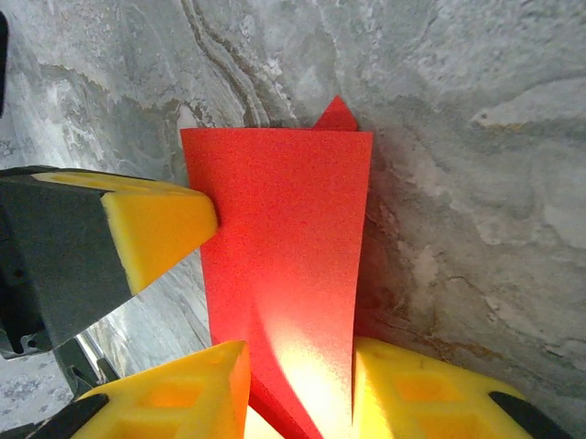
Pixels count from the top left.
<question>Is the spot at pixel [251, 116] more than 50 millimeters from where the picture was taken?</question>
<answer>yes</answer>
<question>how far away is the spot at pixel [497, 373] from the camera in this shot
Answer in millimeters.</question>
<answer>74 millimeters</answer>
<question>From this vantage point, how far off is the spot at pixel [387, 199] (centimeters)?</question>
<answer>8.3 centimeters</answer>
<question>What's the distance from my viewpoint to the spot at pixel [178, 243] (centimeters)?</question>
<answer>12.6 centimeters</answer>
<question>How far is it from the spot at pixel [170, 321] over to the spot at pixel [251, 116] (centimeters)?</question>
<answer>16.1 centimeters</answer>
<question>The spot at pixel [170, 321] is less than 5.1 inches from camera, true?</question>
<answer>no</answer>
